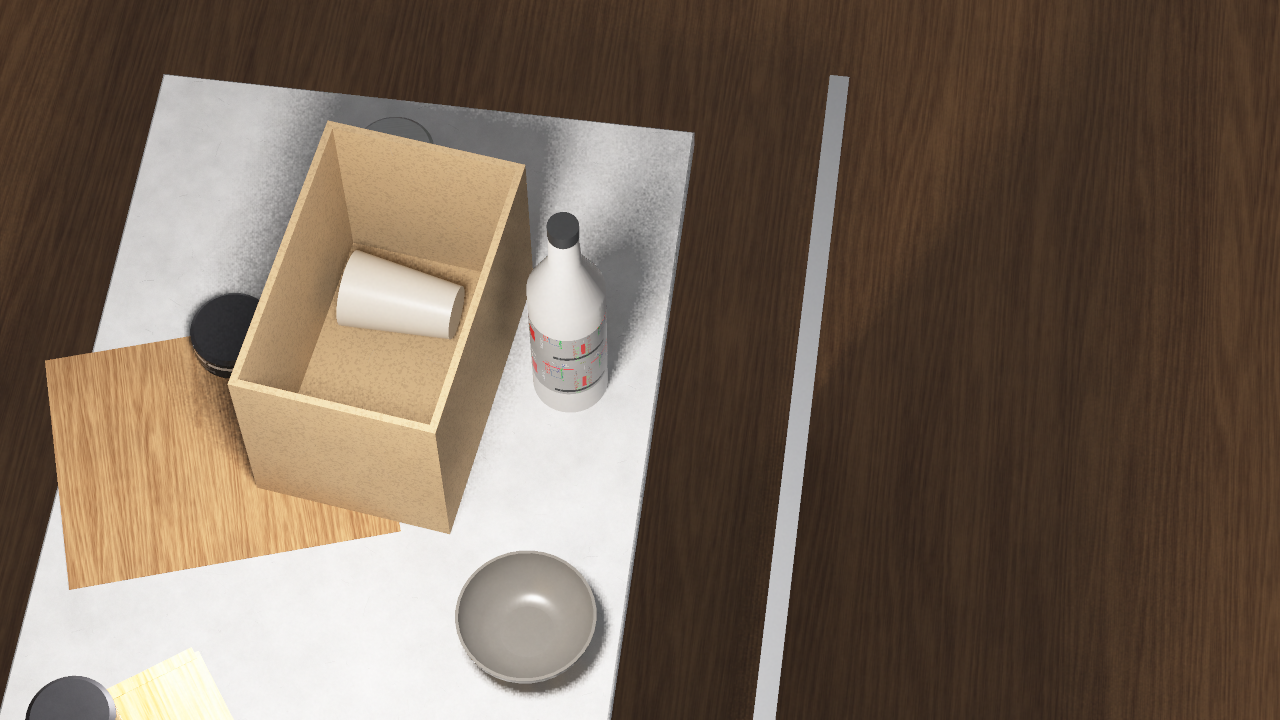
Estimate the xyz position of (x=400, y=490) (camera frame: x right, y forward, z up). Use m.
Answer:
(-0.230, 2.647, -0.125)

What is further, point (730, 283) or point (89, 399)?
point (730, 283)

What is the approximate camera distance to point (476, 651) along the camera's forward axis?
2.63m

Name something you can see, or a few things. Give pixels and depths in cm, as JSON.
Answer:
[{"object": "cup", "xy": [397, 299], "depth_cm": 275.2}, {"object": "bowl", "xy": [525, 616], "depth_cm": 266.4}]

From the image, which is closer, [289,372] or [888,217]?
[289,372]

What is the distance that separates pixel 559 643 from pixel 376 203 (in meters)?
0.49

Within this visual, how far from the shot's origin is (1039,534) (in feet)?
11.43

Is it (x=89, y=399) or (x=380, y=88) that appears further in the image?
(x=380, y=88)

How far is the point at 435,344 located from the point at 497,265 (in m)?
0.21

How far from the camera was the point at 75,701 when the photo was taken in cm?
200.6

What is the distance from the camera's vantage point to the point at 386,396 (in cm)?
277.8

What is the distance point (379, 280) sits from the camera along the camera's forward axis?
108.49 inches

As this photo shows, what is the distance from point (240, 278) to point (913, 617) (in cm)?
103.6

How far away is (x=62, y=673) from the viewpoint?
2.64 m

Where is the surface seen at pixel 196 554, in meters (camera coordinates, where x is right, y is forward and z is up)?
(-0.435, 2.699, -0.191)

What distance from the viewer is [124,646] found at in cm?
265.4

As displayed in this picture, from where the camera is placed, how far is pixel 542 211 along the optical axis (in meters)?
2.89

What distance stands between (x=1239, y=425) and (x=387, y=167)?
4.451ft
